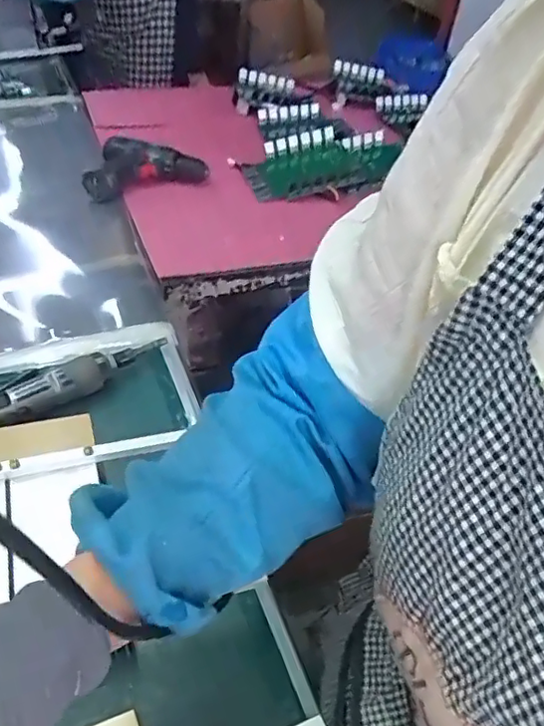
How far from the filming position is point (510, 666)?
18.3 cm

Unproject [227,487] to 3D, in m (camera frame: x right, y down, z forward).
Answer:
(-0.023, 0.064, 0.297)

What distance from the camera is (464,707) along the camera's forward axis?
19.9cm

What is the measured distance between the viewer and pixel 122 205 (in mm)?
1030

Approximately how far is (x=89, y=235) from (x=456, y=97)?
853mm

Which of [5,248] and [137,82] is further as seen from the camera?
[137,82]

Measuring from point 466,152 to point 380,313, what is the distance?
73 mm

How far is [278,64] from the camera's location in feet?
8.787

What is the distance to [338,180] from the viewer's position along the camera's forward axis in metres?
1.108

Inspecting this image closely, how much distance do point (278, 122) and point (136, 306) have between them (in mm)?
702

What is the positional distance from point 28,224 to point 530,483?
0.946 metres

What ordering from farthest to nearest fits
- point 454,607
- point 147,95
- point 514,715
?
point 147,95 > point 454,607 > point 514,715

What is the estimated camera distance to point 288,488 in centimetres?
31.4

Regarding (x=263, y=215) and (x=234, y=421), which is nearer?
(x=234, y=421)

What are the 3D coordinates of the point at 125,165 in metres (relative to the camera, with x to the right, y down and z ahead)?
(-0.254, -0.334, 1.045)

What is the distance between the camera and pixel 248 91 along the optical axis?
4.746 feet

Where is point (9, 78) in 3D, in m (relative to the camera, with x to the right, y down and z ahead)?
(-0.617, -0.661, 1.429)

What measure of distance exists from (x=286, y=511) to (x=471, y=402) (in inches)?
5.23

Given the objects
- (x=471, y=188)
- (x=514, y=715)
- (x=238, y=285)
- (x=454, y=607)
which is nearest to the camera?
(x=514, y=715)

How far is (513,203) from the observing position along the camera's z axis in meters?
0.223

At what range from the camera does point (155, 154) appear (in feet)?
3.532

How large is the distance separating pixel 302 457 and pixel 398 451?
2.89 inches

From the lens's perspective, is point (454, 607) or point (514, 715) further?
point (454, 607)
